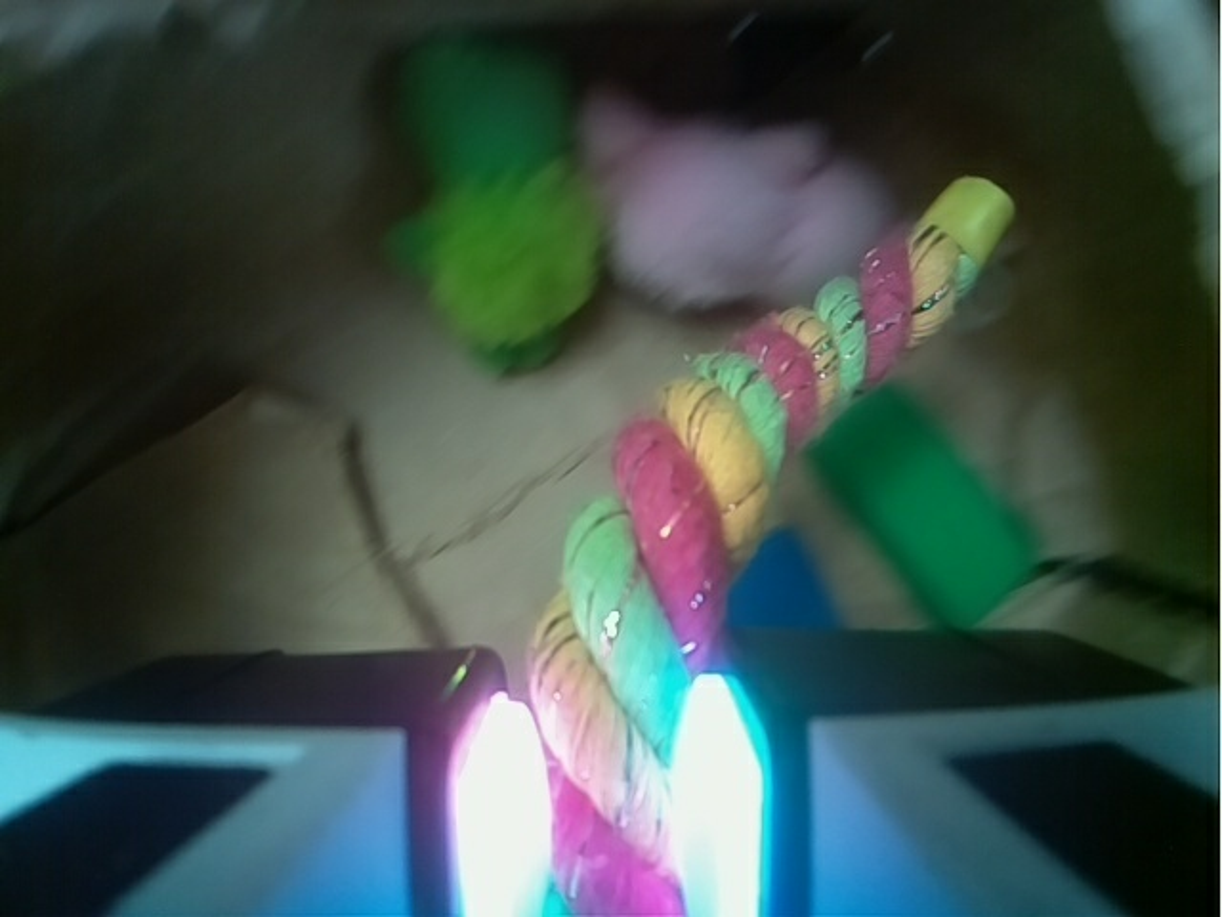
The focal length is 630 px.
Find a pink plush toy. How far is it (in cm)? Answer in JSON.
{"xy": [736, 191], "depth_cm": 13.0}
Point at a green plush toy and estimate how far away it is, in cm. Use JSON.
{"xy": [501, 258], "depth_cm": 13.5}
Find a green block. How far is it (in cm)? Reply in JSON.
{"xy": [927, 501], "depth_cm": 15.9}
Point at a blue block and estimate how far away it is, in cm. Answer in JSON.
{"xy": [774, 583], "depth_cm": 16.1}
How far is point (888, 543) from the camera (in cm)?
16.1
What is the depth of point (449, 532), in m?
0.171
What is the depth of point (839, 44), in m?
0.155
